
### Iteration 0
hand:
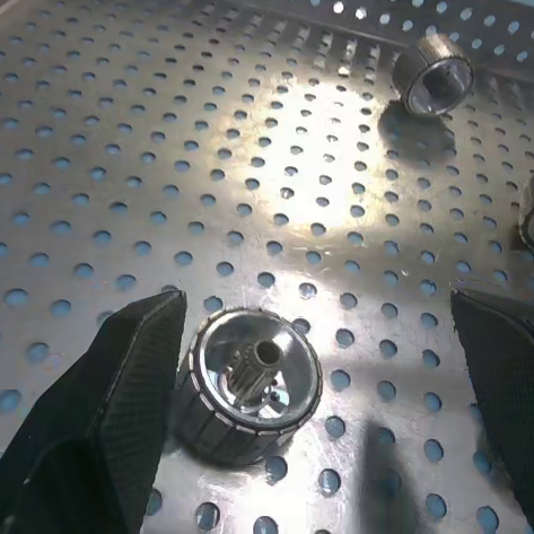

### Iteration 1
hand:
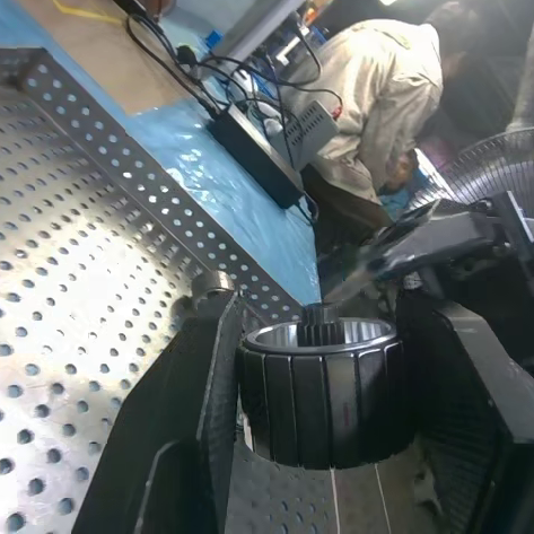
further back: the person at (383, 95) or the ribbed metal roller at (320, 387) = person
